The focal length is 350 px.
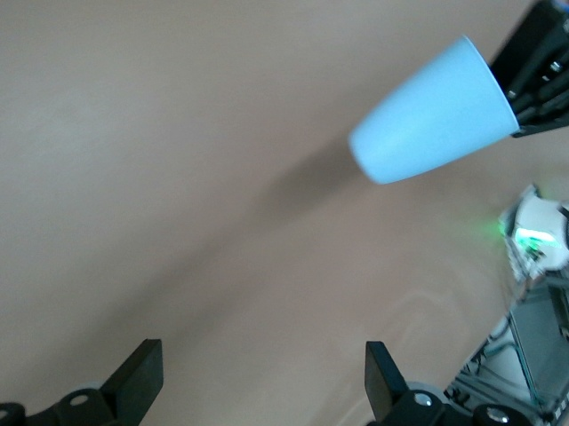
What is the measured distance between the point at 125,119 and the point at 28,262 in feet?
0.720

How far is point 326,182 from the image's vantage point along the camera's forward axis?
626mm

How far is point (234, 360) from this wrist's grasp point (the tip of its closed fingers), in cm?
45.0

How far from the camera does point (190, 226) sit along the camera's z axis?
1.699 feet

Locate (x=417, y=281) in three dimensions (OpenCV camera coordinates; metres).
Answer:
(0.288, 0.144, 0.761)

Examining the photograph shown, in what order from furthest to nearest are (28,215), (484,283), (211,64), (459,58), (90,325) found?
(484,283) → (211,64) → (90,325) → (28,215) → (459,58)

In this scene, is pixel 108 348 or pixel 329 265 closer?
pixel 108 348

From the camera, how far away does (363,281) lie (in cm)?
68.6

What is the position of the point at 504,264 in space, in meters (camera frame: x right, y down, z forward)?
(0.582, 0.127, 0.915)

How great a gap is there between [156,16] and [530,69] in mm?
456

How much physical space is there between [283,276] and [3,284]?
0.387 m

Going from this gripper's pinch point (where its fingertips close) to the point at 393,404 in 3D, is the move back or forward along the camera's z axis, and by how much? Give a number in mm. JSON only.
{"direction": "back", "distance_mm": 54}

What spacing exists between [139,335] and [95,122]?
30.1cm

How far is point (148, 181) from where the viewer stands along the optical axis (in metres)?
0.484

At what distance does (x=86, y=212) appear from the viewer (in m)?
0.452

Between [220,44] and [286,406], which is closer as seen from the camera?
[220,44]

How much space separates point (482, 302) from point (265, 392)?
616mm

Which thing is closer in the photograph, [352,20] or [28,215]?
[28,215]

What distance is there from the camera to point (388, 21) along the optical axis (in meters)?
0.661

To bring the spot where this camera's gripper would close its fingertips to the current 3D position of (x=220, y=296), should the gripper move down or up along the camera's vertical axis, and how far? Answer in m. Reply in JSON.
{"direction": "down", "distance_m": 0.066}

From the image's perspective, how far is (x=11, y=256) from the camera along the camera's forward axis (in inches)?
16.48

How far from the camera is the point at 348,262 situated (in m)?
0.664

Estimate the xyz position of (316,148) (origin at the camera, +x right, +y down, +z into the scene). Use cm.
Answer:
(5.1, -12.0, 60.8)

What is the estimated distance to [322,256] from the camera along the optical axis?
0.634 metres

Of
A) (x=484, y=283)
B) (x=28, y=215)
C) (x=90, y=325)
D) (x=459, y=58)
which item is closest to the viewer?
(x=459, y=58)

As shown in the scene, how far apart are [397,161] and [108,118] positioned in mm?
373

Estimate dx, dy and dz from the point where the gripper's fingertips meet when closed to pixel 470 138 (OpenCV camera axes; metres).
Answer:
(0.180, -0.135, 0.152)
